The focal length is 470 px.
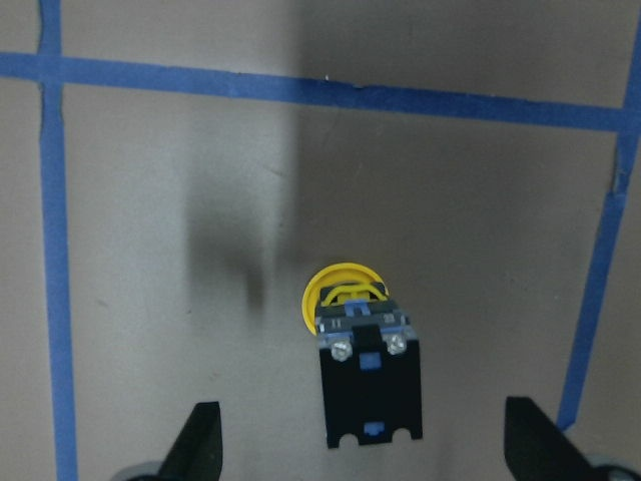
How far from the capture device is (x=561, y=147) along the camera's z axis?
0.668 feet

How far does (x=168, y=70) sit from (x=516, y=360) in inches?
8.08

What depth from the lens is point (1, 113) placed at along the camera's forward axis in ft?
0.62

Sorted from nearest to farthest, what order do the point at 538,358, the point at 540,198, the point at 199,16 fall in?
the point at 199,16 < the point at 540,198 < the point at 538,358

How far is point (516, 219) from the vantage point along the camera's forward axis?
0.21 metres

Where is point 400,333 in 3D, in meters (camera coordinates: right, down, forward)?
(0.023, 0.030, 0.149)

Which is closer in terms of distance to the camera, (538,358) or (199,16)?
(199,16)

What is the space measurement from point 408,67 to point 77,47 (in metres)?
0.13

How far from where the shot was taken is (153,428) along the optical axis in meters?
0.23

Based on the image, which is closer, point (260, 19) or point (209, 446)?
point (209, 446)

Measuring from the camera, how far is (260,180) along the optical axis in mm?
201

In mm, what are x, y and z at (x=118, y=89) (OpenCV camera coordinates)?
(-85, -61, 189)

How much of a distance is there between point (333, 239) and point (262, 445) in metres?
0.11

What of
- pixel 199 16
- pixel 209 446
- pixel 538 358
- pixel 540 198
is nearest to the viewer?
pixel 209 446

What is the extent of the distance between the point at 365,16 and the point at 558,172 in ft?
0.35

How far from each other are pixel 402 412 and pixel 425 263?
0.270ft

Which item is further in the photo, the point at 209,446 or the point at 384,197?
the point at 384,197

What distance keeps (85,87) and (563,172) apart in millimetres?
205

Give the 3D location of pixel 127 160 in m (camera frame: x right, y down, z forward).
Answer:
(-0.084, -0.033, 0.196)

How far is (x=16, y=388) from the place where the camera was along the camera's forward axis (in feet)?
0.72

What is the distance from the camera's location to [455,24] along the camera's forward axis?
7.45 inches

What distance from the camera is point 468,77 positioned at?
19.4 centimetres

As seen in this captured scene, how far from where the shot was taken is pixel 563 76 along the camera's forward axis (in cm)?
19.6
